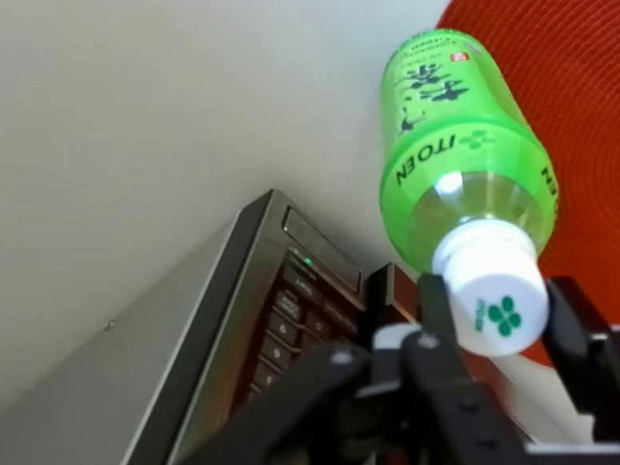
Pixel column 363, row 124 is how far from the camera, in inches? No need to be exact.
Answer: I'd estimate 14 inches.
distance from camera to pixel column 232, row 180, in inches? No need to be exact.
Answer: I'd say 15 inches.
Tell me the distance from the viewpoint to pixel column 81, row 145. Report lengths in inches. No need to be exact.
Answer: About 16 inches from the camera.
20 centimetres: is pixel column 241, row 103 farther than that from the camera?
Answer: yep
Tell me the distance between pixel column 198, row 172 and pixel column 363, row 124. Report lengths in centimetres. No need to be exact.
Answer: roughly 11 centimetres
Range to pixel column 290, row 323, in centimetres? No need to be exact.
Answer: The camera is 30 centimetres from pixel column 290, row 323.
